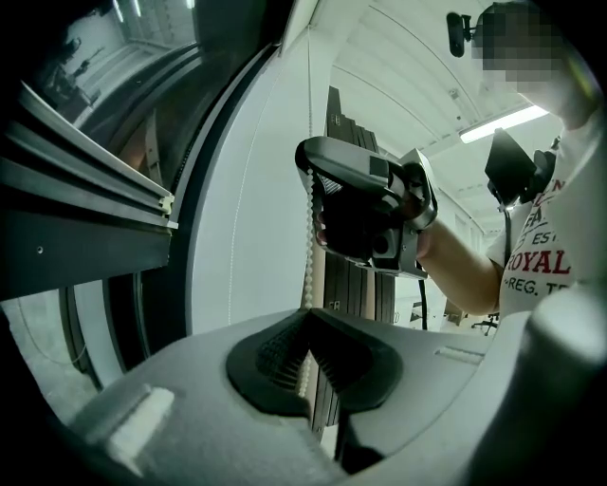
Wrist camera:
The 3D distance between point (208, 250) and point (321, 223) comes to 24.2 cm.
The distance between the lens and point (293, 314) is 9.5 cm.
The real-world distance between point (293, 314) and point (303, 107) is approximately 50.9 cm.
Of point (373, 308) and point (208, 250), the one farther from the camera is point (373, 308).
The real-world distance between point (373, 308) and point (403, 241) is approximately 55.1 cm.
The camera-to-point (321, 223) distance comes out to 15.1 cm.
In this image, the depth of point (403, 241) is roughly 12.1 cm.
